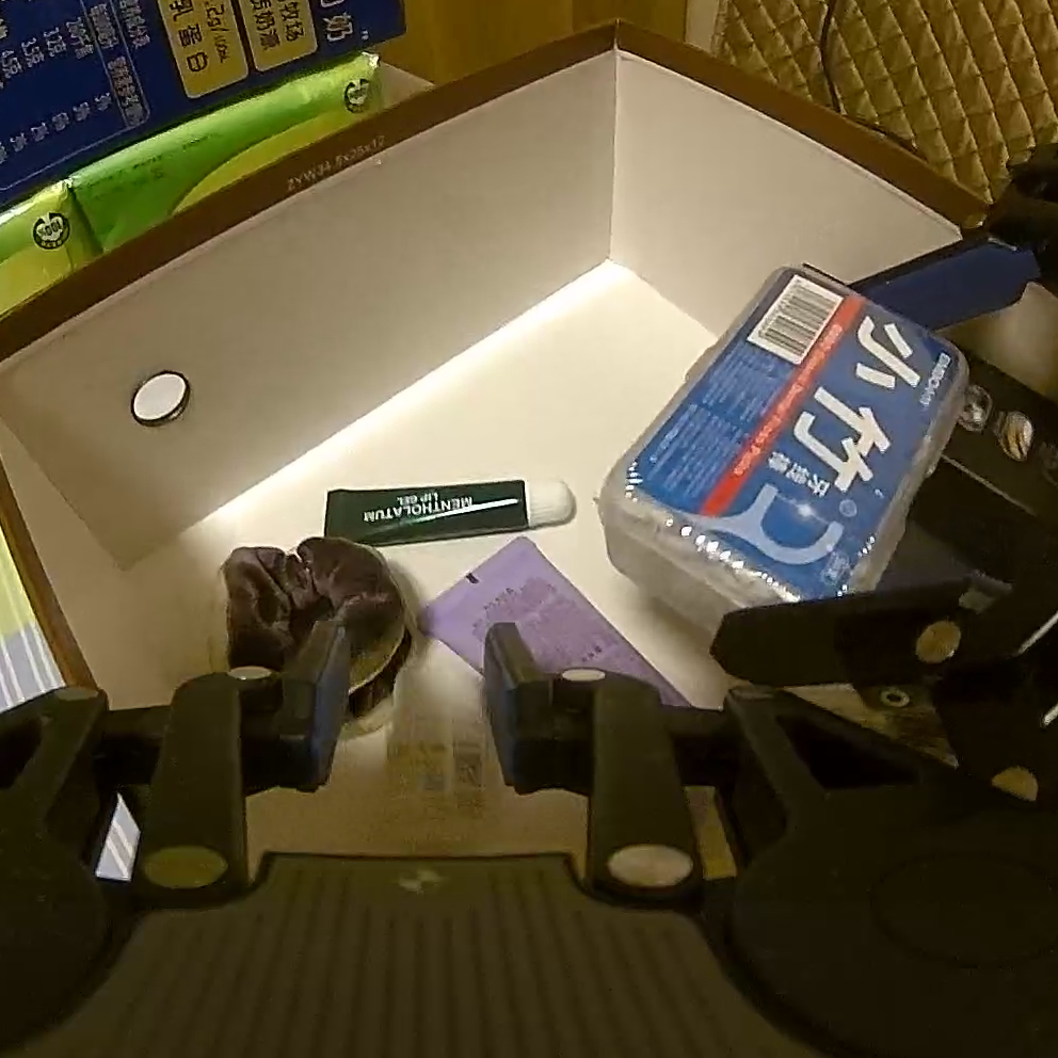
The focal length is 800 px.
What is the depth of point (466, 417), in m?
0.296
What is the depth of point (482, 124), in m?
0.244
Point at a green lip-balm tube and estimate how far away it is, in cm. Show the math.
Location: (434, 510)
Edges: (323, 520), (574, 505)
Span in the image = √((574 − 323)² + (520 − 505)²) = 251 px
Real span ≈ 8.6 cm
Distance from the camera = focal length × real span / span in the image = 800 × 8.6 / 251 = 27.4 cm
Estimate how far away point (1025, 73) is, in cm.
44.5
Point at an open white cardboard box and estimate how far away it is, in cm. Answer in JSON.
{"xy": [381, 270], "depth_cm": 25.8}
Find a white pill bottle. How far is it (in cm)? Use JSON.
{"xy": [434, 750], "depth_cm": 22.3}
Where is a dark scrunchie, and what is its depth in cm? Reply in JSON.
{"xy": [306, 590], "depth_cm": 22.3}
